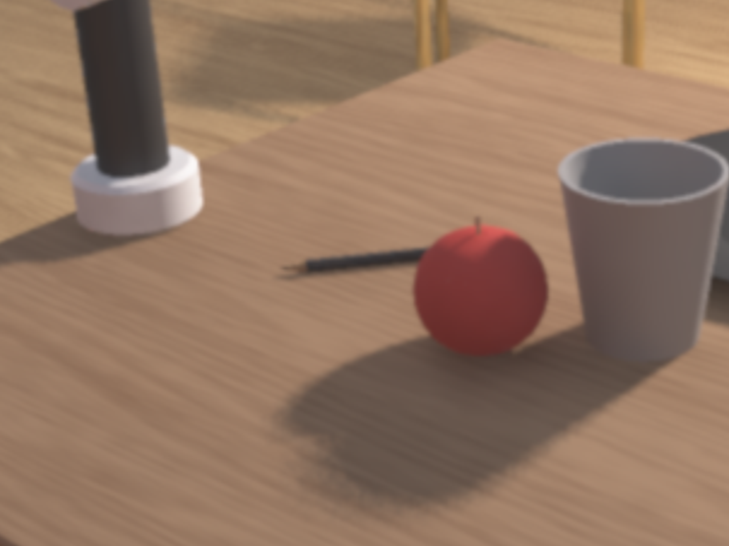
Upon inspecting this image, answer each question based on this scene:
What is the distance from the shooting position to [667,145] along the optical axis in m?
0.834

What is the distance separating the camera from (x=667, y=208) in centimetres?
76.3

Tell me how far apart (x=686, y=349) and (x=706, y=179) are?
0.299ft

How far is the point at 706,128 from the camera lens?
1.110 meters

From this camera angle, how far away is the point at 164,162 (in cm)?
101.1

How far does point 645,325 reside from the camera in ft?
2.634

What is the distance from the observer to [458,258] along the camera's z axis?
80.3cm

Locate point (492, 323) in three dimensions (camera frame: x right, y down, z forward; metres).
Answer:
(0.065, 0.026, 0.799)

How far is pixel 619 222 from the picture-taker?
0.772 metres

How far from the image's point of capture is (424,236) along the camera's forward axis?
3.199 ft

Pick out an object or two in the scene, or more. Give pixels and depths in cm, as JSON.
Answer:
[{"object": "cup", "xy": [643, 244], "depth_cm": 77.5}, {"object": "pencil", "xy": [359, 260], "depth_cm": 93.8}]

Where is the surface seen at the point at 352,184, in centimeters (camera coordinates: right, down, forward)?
(-0.8, -6.0, 105.9)
